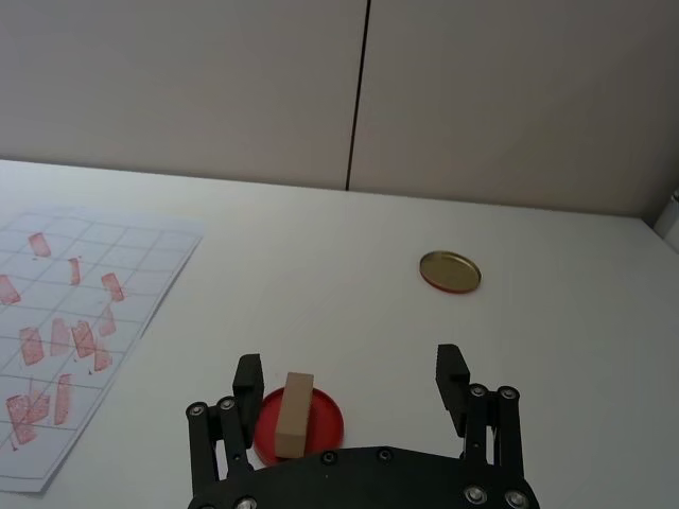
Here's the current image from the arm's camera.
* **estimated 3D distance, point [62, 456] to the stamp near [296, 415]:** 0.15 meters
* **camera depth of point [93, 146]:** 0.53 meters
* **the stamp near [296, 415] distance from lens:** 0.26 meters
